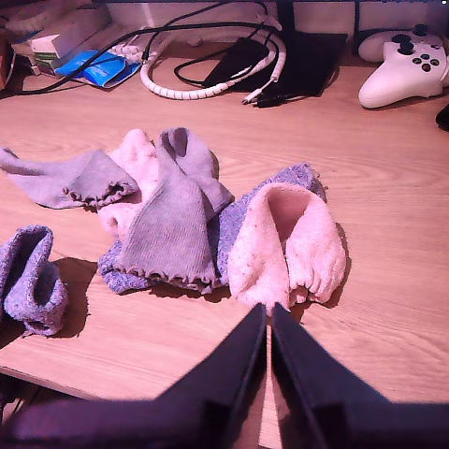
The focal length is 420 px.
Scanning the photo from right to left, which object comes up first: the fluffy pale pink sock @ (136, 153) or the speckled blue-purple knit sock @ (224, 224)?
the speckled blue-purple knit sock
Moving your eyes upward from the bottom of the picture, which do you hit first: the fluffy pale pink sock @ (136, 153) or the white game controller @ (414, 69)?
the fluffy pale pink sock
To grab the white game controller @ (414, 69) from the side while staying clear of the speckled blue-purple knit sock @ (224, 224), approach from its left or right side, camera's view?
right
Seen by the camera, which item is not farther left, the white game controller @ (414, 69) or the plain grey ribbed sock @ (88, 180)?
the white game controller
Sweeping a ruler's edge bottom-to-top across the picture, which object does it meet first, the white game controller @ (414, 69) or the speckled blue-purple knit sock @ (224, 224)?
the speckled blue-purple knit sock
